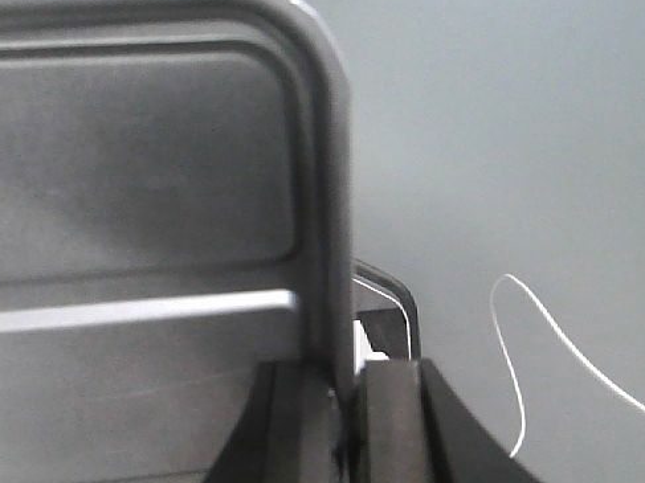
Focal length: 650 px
### How far into the scene is the spot at 266,122, counting from the camera? Measure in centimetres.
approximately 10.3 centimeters

### How far back from the lens is the spot at 270,176? Measure in centimetres.
approximately 10.7 centimeters

### Is distance camera to the spot at 27,409 smaller than 20 centimeters? (yes/no)
yes

### Which would the camera see as farther away: the spot at 220,172 or the spot at 134,461?
the spot at 134,461

